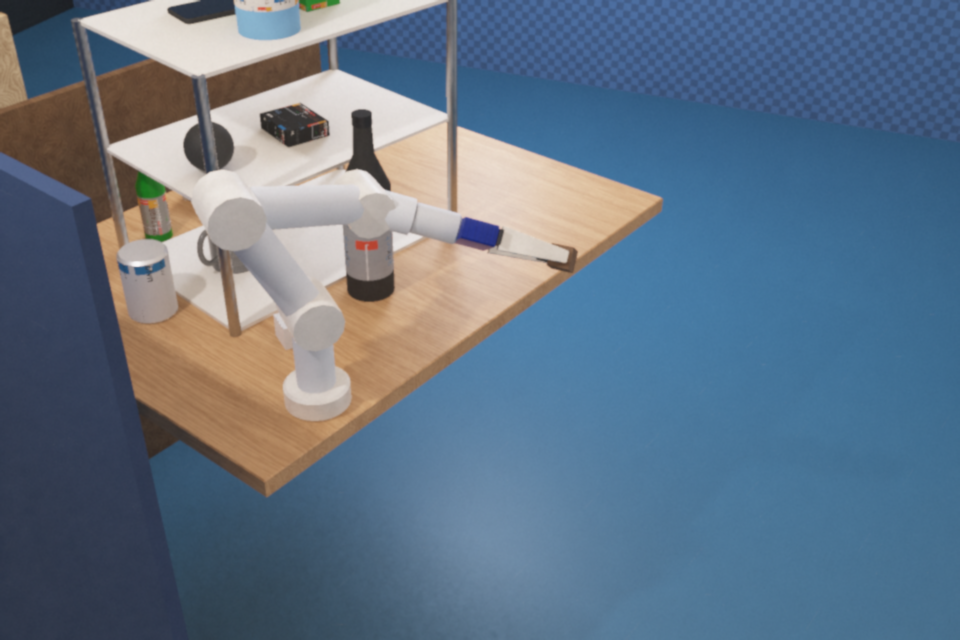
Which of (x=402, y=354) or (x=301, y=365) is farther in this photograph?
(x=402, y=354)

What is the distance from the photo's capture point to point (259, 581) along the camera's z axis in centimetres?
213.6

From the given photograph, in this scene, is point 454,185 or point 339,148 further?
point 454,185

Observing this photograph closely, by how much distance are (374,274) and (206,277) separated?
286mm

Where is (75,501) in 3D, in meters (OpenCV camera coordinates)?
(-0.490, 0.220, 1.275)

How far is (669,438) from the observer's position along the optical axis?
8.253ft

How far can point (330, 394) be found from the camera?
1.406m

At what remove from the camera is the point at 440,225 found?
145.5 cm

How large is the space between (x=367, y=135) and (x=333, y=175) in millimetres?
490

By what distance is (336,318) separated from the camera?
1341mm

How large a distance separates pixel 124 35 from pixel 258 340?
1.536 feet

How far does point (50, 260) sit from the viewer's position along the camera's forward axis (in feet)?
3.331

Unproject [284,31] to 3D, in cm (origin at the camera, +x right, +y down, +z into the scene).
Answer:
(-27.1, -40.0, 145.9)

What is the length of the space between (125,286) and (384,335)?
1.281 feet

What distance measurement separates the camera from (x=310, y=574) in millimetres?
2153

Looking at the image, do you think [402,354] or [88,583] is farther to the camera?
[402,354]

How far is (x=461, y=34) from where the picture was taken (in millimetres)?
4393
